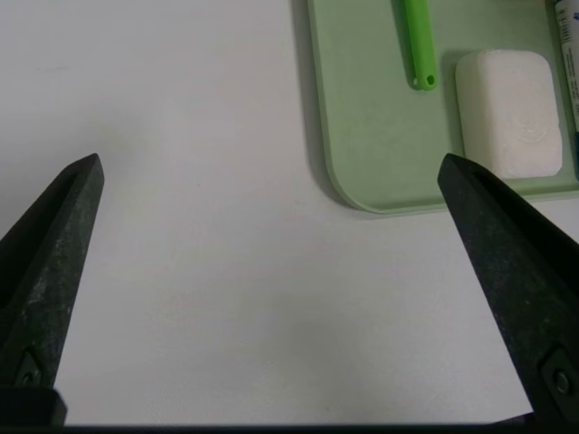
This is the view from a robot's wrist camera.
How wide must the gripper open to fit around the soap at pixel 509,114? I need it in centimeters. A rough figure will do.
6cm

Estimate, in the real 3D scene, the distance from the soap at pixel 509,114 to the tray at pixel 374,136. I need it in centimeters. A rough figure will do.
9cm

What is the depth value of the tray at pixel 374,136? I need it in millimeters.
288mm

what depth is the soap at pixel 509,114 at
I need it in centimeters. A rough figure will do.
29cm

